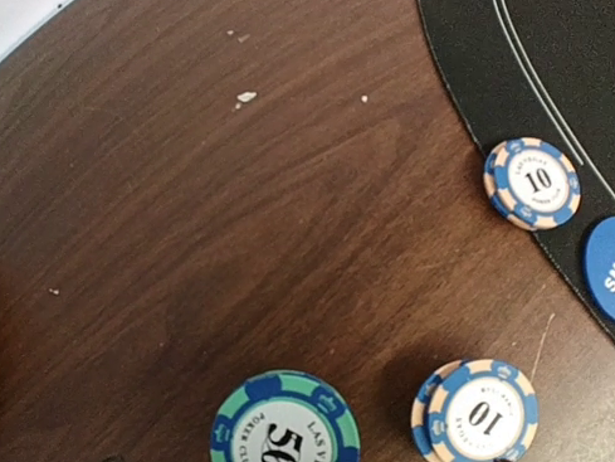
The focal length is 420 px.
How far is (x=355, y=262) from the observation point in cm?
16.3

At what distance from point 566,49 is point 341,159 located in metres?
0.147

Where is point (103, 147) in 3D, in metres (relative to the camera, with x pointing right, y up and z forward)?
(-0.101, 0.043, 0.193)

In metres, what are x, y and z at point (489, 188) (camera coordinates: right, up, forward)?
(0.073, 0.018, 0.160)

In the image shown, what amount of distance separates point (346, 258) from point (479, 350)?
6.3cm

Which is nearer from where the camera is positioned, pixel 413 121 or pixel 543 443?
pixel 543 443

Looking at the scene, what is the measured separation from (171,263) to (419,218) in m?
0.103

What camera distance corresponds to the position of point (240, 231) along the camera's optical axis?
172 millimetres

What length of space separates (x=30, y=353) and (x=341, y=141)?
17.1 centimetres

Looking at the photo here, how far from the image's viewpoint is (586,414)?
0.441 feet

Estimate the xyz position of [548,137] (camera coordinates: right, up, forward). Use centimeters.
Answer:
(11.2, 4.5, 17.3)

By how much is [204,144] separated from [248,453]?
0.135 meters

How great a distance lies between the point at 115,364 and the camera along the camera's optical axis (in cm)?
15.7

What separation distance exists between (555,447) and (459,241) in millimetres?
93

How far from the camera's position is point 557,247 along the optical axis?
0.511 feet

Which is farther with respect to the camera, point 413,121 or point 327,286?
point 413,121

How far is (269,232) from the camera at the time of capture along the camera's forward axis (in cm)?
17.0

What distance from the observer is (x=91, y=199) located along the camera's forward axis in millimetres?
184

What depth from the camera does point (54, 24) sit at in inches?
9.26

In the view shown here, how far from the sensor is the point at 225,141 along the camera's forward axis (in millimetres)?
186
